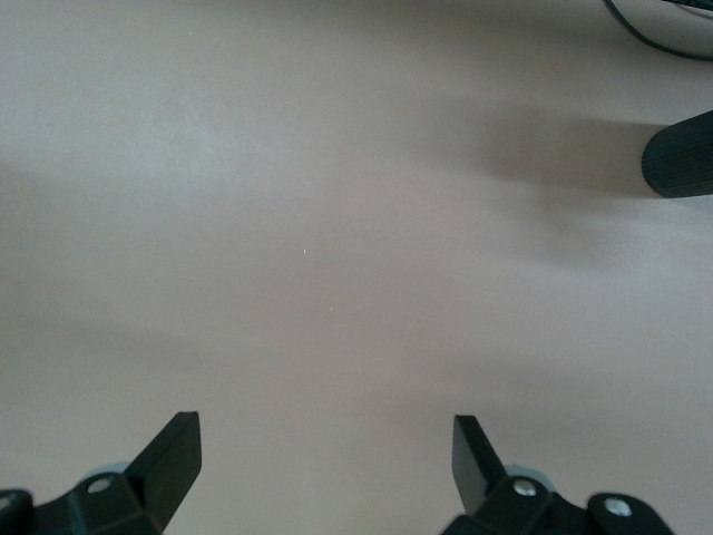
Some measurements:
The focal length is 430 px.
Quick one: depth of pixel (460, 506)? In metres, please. I'd estimate 0.610 m.
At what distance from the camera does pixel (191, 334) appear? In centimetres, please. The camera is 59.1 cm from pixel (191, 334).
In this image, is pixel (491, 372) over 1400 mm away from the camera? No
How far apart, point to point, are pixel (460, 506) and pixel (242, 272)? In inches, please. That's roughly 17.8 in.
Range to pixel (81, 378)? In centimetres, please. I'd estimate 59.8 cm.
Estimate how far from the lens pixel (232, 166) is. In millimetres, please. Roughly 571 mm.
